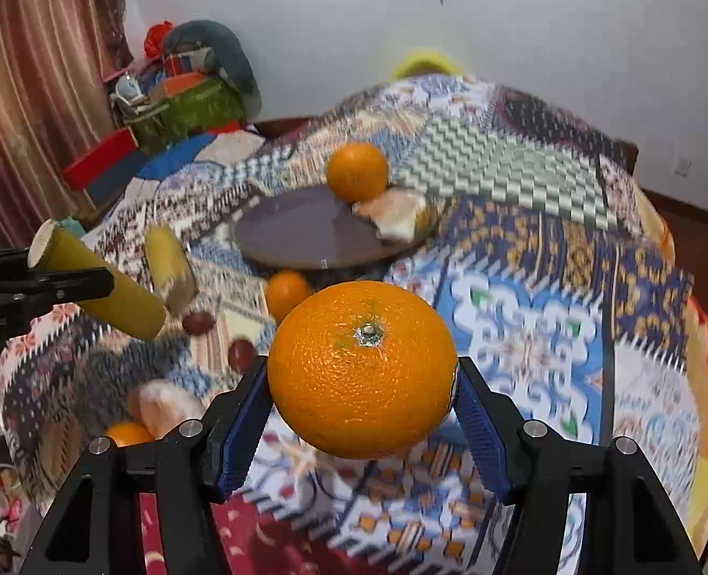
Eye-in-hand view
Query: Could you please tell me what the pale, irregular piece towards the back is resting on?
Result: On the dark round plate
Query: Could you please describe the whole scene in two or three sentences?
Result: A black gripper with blue pads holds an orange above a surface covered with a colourful patchwork-patterned cloth. Behind it are a dark round plate, more orange fruit, small dark red round items and yellow cylindrical pieces, one of which is held by another black gripper at the left. A pale wall, a curtain and a pile of assorted belongings are in the background.
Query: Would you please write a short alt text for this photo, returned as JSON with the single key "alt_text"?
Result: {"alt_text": "A robotic gripper holding an orange over a patchwork-patterned cloth with a dark plate and other items"}
Query: Report the depth value at the white wall at column 557, row 33.
Result: 0.794 meters.
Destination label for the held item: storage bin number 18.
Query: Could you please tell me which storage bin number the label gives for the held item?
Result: The label gives storage bin number 18.
Query: Which is nearer to the camera, would you say: the spot at pixel column 156, row 175 or the peeled pomelo segment at column 166, row 407?
Result: The peeled pomelo segment at column 166, row 407.
